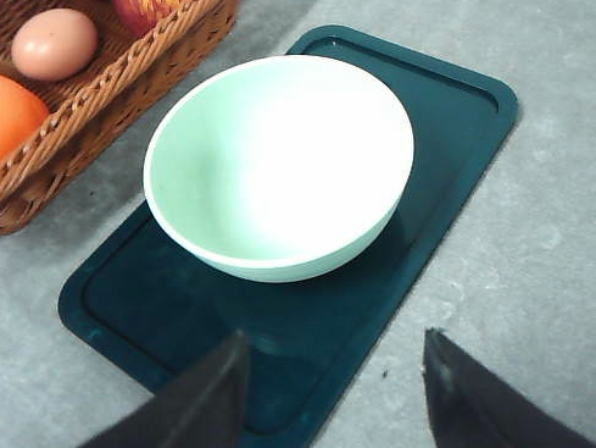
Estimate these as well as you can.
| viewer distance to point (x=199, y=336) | 29.2 centimetres. |
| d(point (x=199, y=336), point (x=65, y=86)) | 23.4 centimetres. |
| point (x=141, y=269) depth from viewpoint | 31.9 centimetres. |
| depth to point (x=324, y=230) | 30.7 centimetres. |
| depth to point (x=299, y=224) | 31.3 centimetres. |
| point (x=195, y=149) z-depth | 31.3 centimetres. |
